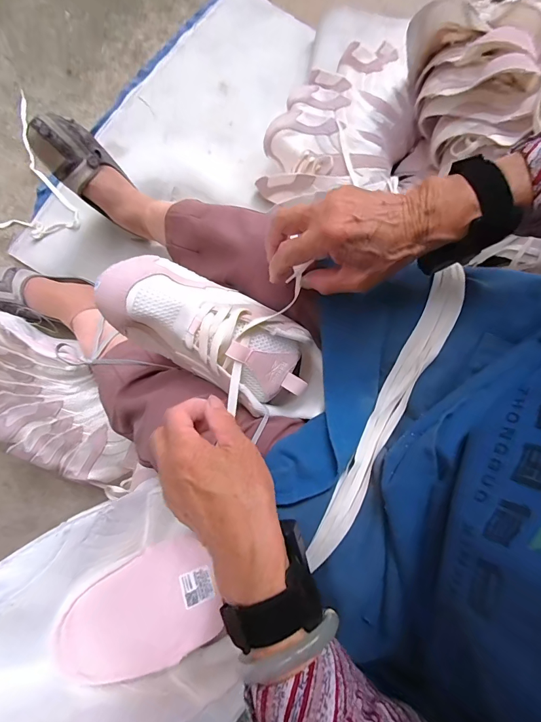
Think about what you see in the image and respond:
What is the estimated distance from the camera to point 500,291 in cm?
35.8

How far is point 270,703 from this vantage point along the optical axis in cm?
19.9

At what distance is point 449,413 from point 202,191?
61.4cm

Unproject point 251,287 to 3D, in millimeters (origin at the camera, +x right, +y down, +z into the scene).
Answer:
(-20, -79, 400)

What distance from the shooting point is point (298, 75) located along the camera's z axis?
0.775 metres

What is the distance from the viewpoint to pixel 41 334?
630 millimetres

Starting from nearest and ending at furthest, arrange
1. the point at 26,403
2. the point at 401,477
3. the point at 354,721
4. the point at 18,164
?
1. the point at 354,721
2. the point at 401,477
3. the point at 26,403
4. the point at 18,164

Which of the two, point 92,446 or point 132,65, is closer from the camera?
point 92,446

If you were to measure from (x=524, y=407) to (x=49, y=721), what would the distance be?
368mm

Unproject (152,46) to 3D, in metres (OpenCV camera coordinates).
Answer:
(-0.252, -0.672, 0.797)

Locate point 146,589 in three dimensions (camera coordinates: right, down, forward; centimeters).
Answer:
(-9.9, 18.3, 29.7)

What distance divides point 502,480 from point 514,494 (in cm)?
1.2

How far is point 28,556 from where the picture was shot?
0.265 metres

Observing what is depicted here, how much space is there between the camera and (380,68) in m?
0.669

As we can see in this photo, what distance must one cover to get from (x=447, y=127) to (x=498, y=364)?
0.418 metres

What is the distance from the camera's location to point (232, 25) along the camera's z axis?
78.3cm

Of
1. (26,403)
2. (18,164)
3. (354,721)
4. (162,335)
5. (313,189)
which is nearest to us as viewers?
(354,721)

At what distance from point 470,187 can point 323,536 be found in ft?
0.995

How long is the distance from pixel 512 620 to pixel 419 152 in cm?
72.6

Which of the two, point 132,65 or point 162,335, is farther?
point 132,65

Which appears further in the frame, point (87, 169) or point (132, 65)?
point (132, 65)

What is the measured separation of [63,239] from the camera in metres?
0.706

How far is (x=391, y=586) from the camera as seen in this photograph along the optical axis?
1.040 feet
